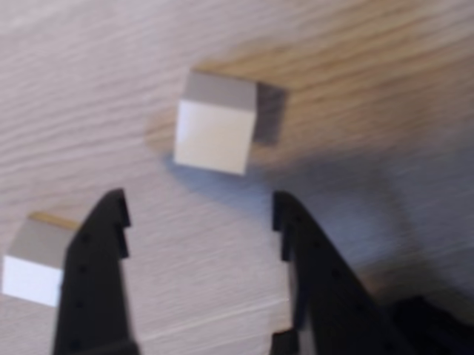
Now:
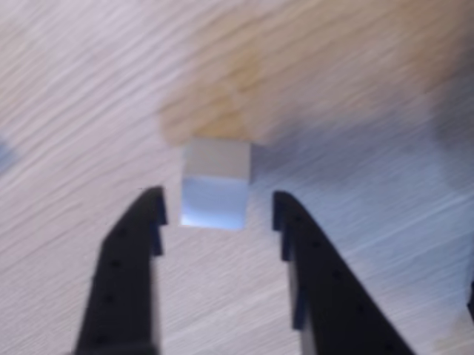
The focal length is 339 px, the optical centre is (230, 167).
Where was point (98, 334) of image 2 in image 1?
on the gripper
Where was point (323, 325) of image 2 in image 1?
on the gripper
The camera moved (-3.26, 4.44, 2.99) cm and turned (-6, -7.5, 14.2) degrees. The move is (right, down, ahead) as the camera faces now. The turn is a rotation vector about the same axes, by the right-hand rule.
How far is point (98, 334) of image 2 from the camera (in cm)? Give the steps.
Same point in image 1: it moves with the camera, so can't triangulate
Estimated depth ≈ 6.2 cm
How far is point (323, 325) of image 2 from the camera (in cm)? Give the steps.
Same point in image 1: it moves with the camera, so can't triangulate
Estimated depth ≈ 6.6 cm
